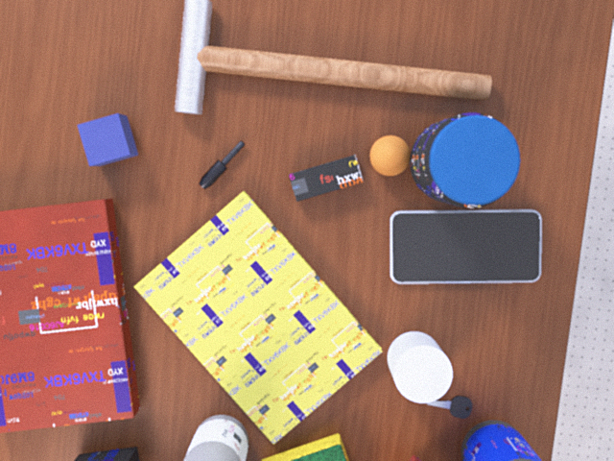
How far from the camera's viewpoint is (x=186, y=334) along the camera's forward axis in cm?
87.7

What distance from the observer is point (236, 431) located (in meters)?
0.865

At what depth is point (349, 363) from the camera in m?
0.879

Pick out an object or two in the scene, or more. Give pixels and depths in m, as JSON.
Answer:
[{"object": "cylinder", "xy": [419, 367], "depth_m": 0.824}, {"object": "phone", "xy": [465, 246], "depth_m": 0.878}]

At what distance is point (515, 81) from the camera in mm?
875

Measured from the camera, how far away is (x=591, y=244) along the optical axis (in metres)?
1.587

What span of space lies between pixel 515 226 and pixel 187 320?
34.5cm

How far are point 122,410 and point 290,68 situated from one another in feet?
1.236

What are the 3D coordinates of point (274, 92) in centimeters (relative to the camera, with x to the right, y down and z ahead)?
(-3.2, -13.9, 87.6)

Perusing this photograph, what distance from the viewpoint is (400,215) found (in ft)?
2.875

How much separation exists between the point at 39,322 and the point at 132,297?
94mm

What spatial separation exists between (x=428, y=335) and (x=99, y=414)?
1.118ft

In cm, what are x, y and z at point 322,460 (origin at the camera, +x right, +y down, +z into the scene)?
(1.6, 22.8, 86.2)

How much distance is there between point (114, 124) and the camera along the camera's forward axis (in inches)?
32.97

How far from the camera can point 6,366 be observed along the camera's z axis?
86.1 centimetres
